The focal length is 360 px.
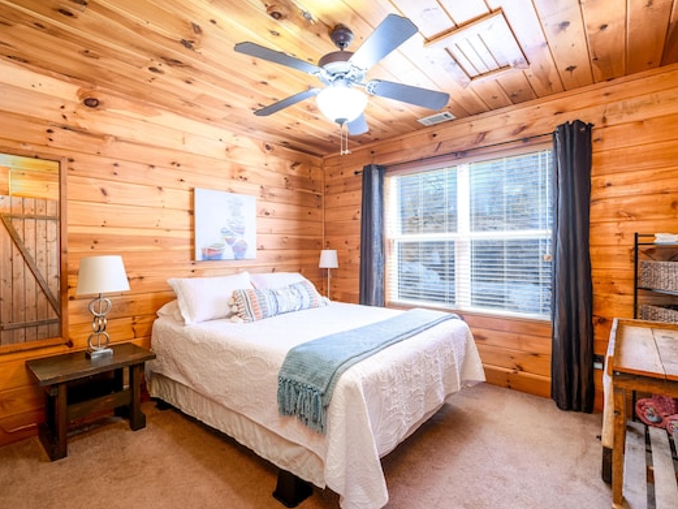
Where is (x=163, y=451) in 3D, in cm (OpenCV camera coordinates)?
(-110, 123, 220)

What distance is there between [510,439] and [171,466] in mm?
2120

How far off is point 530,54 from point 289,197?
266 centimetres

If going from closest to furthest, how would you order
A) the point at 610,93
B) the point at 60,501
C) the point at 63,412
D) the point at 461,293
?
the point at 60,501 → the point at 63,412 → the point at 610,93 → the point at 461,293

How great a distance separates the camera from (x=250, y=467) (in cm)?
204

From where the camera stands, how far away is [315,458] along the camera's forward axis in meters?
1.71

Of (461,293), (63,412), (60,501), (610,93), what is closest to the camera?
(60,501)

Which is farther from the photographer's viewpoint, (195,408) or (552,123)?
(552,123)

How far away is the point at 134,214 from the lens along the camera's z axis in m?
2.87

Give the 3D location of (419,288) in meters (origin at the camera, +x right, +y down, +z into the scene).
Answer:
(0.86, 0.36, 3.85)

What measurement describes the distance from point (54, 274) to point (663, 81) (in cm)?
446

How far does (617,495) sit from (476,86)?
8.51ft

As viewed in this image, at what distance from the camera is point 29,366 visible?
86.7 inches

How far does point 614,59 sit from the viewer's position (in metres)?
2.40

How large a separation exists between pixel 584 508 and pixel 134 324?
312cm

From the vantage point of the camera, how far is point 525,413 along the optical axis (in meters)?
2.72

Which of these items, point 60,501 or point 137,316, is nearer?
point 60,501

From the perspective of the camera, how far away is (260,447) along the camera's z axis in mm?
1982

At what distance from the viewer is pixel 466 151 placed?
3.41 meters

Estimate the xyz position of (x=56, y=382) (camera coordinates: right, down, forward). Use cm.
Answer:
(-164, 74, 202)

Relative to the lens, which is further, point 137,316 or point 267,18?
point 137,316

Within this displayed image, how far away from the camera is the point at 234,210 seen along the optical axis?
11.7 ft

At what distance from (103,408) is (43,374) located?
44 cm
